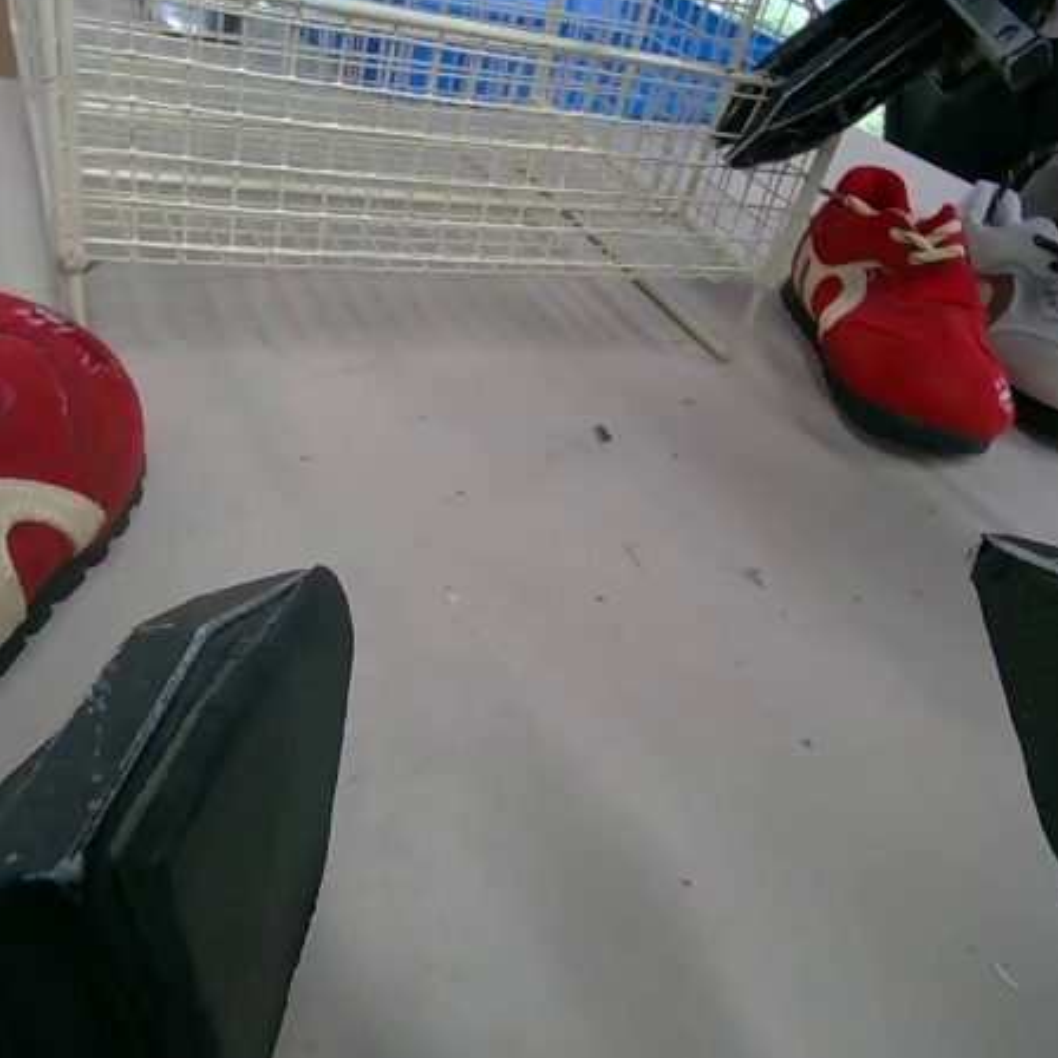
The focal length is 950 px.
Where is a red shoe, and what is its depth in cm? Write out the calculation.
Position in the image: (882, 291)
Endpoints: (813, 341), (979, 292)
Size in the image = sqrt((979 - 813)^2 + (341 - 292)^2) = 173 px
True size ≈ 6.6 cm
Distance from the camera = focal length * true size / size in the image = 950 * 6.6 / 173 = 36.2 cm
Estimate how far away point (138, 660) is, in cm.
6.9
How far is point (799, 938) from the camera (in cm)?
17.5
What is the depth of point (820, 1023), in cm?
16.3
